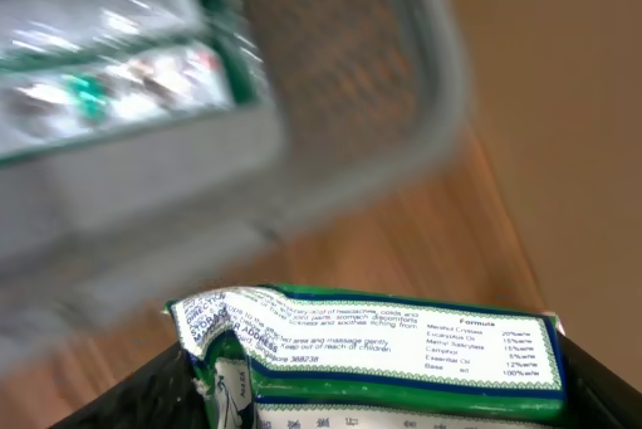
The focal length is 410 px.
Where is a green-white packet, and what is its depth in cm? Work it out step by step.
Pixel: (303, 374)
Opposite edges: (190, 357), (559, 357)
Apparent span = 559 − 190 = 369 px
Physical span ≈ 6.7 cm
Distance = focal length × physical span / apparent span = 410 × 6.7 / 369 = 7.4 cm
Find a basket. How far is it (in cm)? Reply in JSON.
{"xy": [116, 219], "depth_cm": 37.5}
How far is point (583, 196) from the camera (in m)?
0.58
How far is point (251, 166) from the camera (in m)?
0.44
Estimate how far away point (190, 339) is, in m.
0.07
